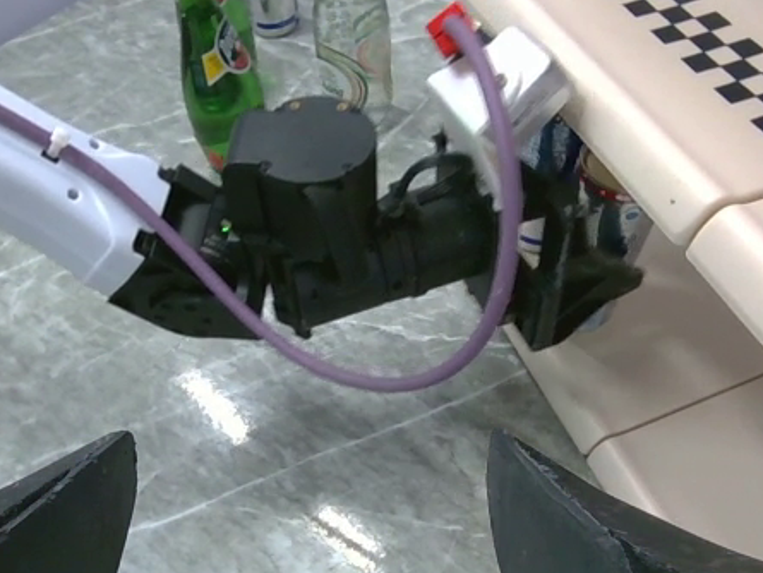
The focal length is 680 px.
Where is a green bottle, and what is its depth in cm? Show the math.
Location: (222, 86)
Edges: (183, 68), (245, 48)
Apparent size = √((245 - 183)² + (68 - 48)²) = 65 px
Actual size ≈ 5.2 cm
Depth = focal length · actual size / apparent size = 680 · 5.2 / 65 = 54.4 cm
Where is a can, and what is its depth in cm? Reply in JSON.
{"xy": [275, 7], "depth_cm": 71.1}
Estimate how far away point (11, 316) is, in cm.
57.1
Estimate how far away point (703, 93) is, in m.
0.29
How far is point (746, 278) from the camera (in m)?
0.25
